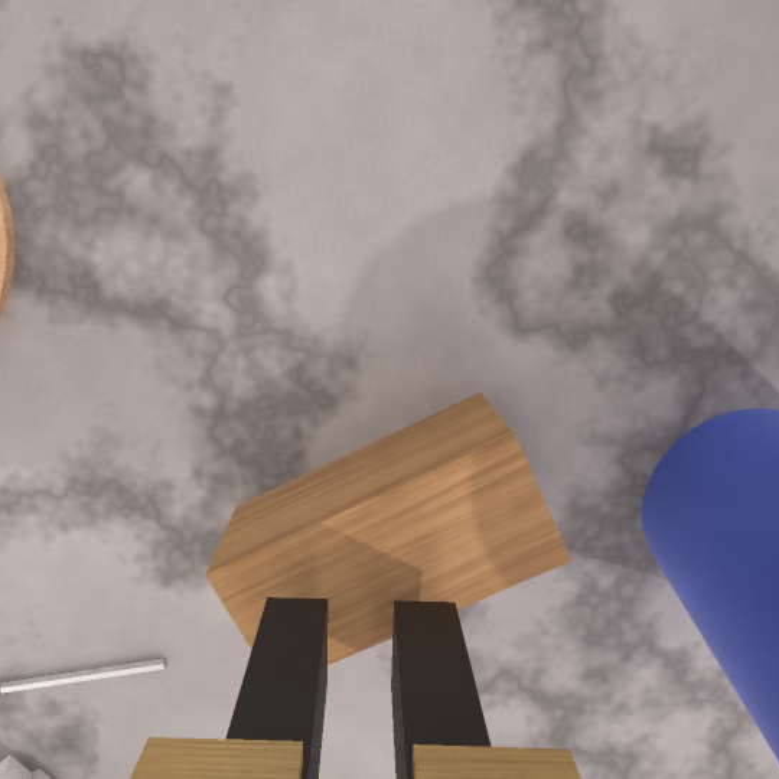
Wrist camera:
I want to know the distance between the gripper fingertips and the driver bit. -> 0.106 m.
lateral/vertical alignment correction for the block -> Right: 0.008 m; up: 0.025 m.
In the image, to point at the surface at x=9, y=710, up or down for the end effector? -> Down.
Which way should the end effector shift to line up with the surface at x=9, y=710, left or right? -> Left.
